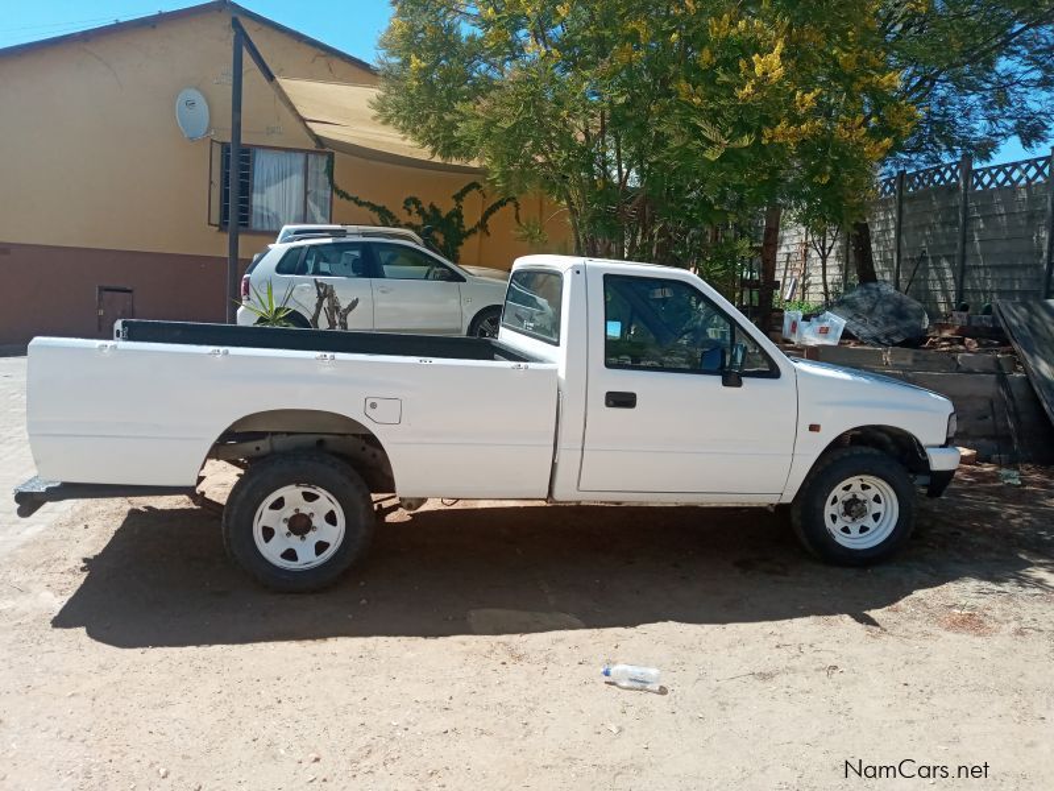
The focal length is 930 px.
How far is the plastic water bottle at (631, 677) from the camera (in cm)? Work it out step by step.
Opposite edges: (601, 673), (661, 680)
Actual size: about 27.8 cm
Size in pixels = sqrt((661 - 601)^2 + (680 - 673)^2) = 60 px
Depth = focal length * actual size / size in pixels = 930 * 27.8 / 60 = 430.9 cm
